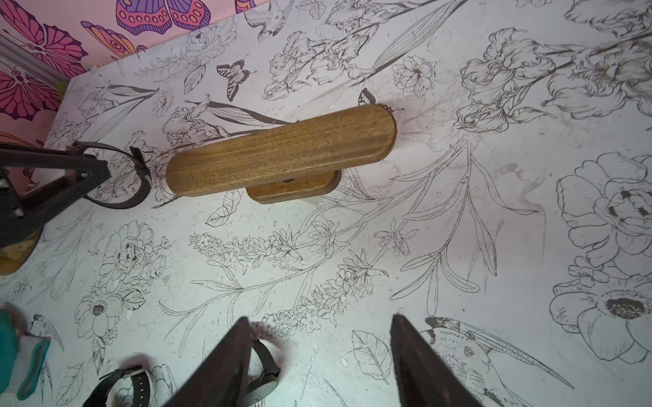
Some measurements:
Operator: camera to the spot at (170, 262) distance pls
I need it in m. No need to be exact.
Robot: About 0.33 metres
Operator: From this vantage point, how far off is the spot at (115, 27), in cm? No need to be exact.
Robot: About 52 centimetres
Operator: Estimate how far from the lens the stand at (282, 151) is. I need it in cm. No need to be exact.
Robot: About 23 centimetres
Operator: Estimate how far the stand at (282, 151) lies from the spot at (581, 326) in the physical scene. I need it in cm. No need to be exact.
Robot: About 29 centimetres
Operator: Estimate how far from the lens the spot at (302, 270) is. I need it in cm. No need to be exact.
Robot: About 27 centimetres
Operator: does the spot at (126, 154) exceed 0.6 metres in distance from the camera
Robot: No
